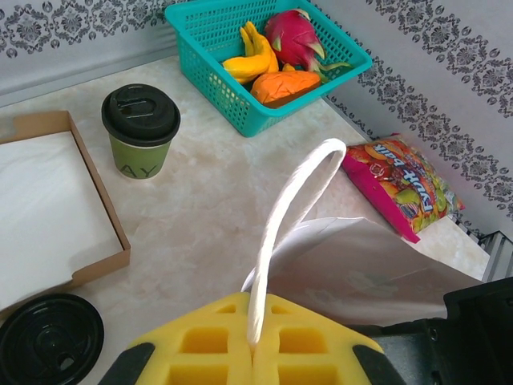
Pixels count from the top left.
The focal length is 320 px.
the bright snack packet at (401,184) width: 19 centimeters
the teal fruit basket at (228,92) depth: 50 centimeters
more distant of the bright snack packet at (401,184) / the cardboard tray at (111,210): the bright snack packet
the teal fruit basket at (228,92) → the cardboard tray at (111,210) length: 26 centimeters
